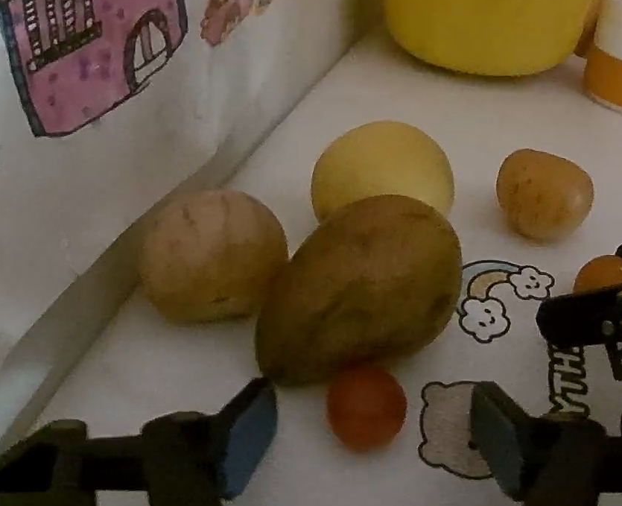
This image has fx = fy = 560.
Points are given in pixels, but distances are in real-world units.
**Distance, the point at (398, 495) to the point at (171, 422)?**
My estimate is 7.8 centimeters.

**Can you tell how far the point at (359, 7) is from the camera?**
That's 44.8 centimeters.

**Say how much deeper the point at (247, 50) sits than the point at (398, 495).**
Just about 9.3 centimeters.

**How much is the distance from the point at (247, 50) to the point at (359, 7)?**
About 25.1 centimeters apart.

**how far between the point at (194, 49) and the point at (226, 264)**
approx 8.0 centimeters

